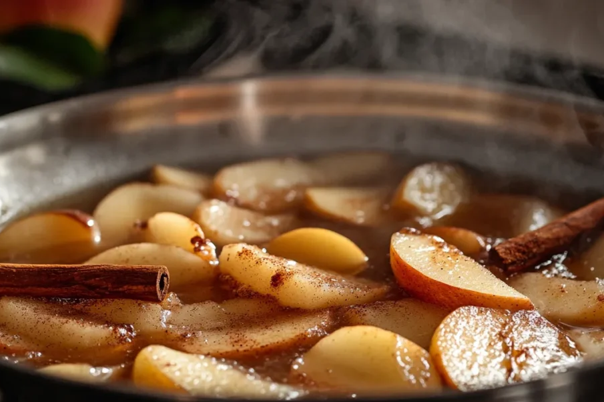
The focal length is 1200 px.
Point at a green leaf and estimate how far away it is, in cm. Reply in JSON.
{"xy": [23, 67], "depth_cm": 75.3}
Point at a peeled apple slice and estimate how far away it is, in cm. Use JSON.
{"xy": [203, 376], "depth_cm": 42.0}
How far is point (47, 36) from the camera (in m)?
0.784
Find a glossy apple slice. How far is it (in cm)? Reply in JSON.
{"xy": [293, 281], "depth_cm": 48.0}
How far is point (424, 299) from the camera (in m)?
0.476
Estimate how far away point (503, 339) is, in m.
0.441
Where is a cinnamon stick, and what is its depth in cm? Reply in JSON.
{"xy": [556, 235], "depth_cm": 52.2}
